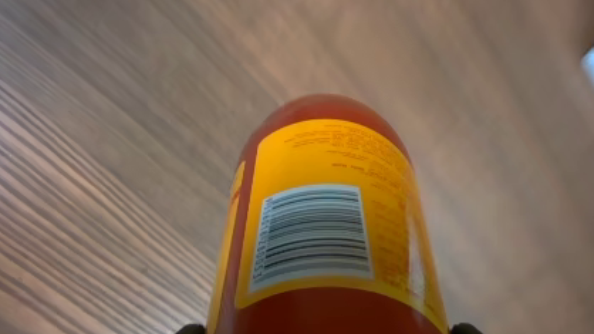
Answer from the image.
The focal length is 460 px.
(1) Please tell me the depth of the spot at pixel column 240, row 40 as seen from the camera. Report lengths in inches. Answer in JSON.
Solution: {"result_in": 12.8}
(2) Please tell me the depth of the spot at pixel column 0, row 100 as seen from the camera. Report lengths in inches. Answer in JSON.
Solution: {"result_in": 11.9}
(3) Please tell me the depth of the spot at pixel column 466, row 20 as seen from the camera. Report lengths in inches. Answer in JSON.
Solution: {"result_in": 14.2}
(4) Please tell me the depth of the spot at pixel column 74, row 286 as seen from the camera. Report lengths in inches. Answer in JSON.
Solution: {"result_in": 13.8}
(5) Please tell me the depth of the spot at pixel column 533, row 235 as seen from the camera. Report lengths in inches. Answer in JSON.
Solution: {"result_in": 17.5}
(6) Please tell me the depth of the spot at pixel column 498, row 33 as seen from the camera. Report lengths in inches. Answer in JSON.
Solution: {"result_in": 14.6}
